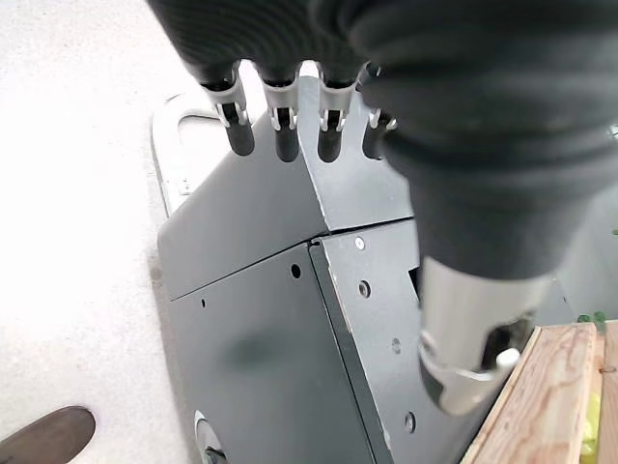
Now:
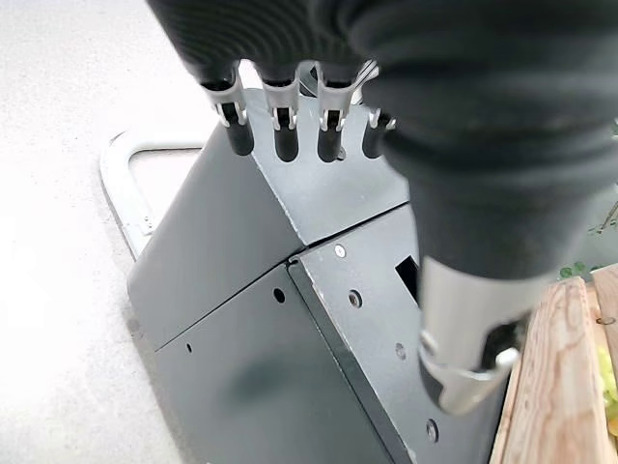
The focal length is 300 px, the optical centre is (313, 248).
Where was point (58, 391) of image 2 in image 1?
[80, 318]
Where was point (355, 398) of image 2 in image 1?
[346, 376]
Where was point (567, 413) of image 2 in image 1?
[543, 441]
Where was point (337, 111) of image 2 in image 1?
on the gripper
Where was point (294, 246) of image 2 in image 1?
[319, 229]
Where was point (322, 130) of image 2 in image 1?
on the gripper
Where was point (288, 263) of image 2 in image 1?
[310, 243]
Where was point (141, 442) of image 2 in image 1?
[142, 380]
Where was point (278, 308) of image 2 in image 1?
[292, 283]
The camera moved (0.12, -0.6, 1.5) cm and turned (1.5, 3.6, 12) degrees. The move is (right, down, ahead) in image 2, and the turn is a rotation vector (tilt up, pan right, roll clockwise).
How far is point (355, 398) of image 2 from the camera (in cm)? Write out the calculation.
In image 1: (346, 376)
Lens distortion: small
With the camera's turn undone = (346, 376) rotated by (-1.5, -3.6, -12) degrees = (354, 377)
Shift in y = 377 − 398 = -21 px
Pixels from centre = 377 − 248 = 129 px
Depth = (focal length × move down − pixels from centre × move ahead) / shift = (300 × (-0.6) − 129 × 1.5) / (-21) = (-180 − 193.5) / (-21) = -373.5 / (-21) = 17.8 cm
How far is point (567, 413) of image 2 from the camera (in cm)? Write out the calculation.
In image 1: (543, 441)
Lens distortion: small
With the camera's turn undone = (543, 441) rotated by (-1.5, -3.6, -12) degrees = (552, 394)
Shift in y = 394 − 413 = -19 px
Pixels from centre = 394 − 248 = 146 px
Depth = (focal length × move down − pixels from centre × move ahead) / shift = (300 × (-0.6) − 146 × 1.5) / (-19) = (-180 − 219) / (-19) = -399 / (-19) = 21.0 cm
